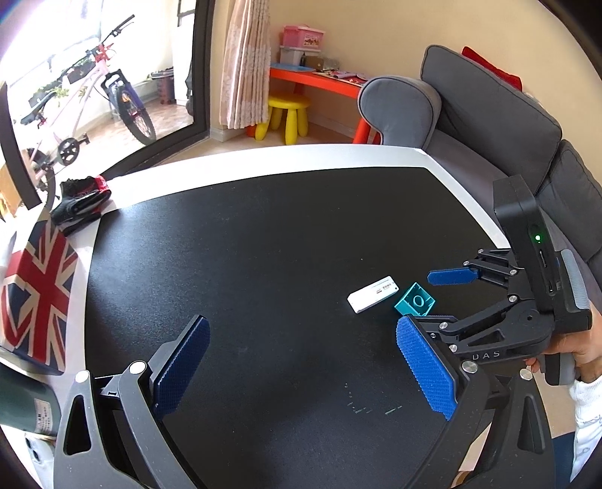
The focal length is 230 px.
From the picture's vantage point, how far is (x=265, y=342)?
0.191 metres

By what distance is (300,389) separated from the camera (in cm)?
17.0

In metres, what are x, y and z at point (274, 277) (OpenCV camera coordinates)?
(-0.030, 0.023, 0.232)

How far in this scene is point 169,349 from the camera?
0.078 meters

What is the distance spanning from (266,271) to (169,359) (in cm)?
16.5

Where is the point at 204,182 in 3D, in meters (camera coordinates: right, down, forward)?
(-0.146, -0.106, 0.306)

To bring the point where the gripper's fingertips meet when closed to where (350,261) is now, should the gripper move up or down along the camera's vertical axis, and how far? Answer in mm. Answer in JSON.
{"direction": "up", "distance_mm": 27}

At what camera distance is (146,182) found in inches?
11.60

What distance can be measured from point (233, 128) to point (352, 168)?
1.014 m

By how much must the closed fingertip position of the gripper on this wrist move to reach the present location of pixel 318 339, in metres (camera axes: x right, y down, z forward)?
(0.013, 0.041, 0.070)

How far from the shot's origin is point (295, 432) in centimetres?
14.6

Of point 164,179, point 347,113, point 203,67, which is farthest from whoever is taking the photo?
point 347,113

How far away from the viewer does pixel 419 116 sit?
18.97 inches

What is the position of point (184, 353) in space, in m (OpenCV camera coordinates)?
(-0.051, 0.041, 0.082)

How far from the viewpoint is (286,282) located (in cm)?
23.1

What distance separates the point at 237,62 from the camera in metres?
0.800

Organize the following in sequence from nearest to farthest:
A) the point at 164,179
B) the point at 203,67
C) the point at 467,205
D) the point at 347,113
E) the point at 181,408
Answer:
the point at 181,408 < the point at 164,179 < the point at 467,205 < the point at 203,67 < the point at 347,113

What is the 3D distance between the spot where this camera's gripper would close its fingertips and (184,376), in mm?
74

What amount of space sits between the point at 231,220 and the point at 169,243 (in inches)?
3.20

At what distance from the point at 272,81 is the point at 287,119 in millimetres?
349

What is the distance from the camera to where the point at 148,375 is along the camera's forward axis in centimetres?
6.3

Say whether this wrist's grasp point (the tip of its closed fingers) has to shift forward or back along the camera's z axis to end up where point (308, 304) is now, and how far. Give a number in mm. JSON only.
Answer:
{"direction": "forward", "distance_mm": 89}

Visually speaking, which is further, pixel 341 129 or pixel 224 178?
pixel 341 129

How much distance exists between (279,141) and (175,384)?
1.435 meters

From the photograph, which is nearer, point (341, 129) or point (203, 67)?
point (203, 67)

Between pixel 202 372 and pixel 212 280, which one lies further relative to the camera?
pixel 212 280

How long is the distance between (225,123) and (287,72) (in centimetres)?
45.4
